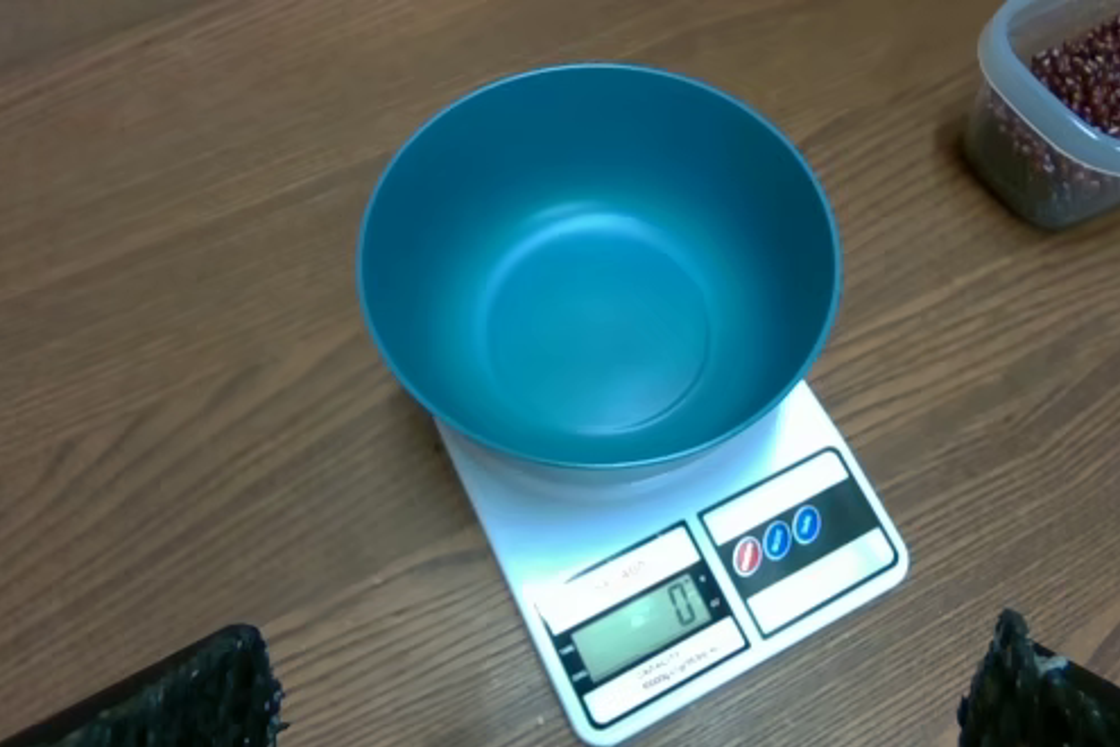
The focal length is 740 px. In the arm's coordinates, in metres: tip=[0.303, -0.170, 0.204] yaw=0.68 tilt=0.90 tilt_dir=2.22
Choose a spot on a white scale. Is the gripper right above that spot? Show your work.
White scale: pixel (684, 567)
Where the gripper would land: (607, 727)
Error right in the image: about 0.029 m
Error up in the image: about 0.059 m
Image right, in the arm's axes = (cos(yaw), sin(yaw)) = (cos(0.68), sin(0.68)) = (0.778, 0.629)
Image up, in the arm's axes = (-sin(yaw), cos(yaw)) = (-0.629, 0.778)
Move = error right * image right + error up * image up = 0.029 * (0.778, 0.629) + 0.059 * (-0.629, 0.778) = (-0.015, 0.064) m
Goal = tip + move = (0.303, -0.170) + (-0.015, 0.064) = (0.288, -0.106) m
Length of the move = sqrt((-0.015)^2 + 0.064^2) = 0.066 m
Lined up (within 0.02 m)? 0.066 >= 0.02, so no
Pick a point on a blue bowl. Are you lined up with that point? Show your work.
Blue bowl: pixel (602, 261)
Where the gripper would land: (607, 727)
Error right in the image: about -0.007 m
Error up in the image: about 0.187 m
Image right, in the arm's axes = (cos(yaw), sin(yaw)) = (cos(0.68), sin(0.68)) = (0.778, 0.629)
Image up, in the arm's axes = (-sin(yaw), cos(yaw)) = (-0.629, 0.778)
Move = error right * image right + error up * image up = -0.007 * (0.778, 0.629) + 0.187 * (-0.629, 0.778) = (-0.123, 0.141) m
Goal = tip + move = (0.303, -0.170) + (-0.123, 0.141) = (0.180, -0.029) m
Length of the move = sqrt((-0.123)^2 + 0.141^2) = 0.187 m
Lined up (within 0.02 m)? 0.187 >= 0.02, so no
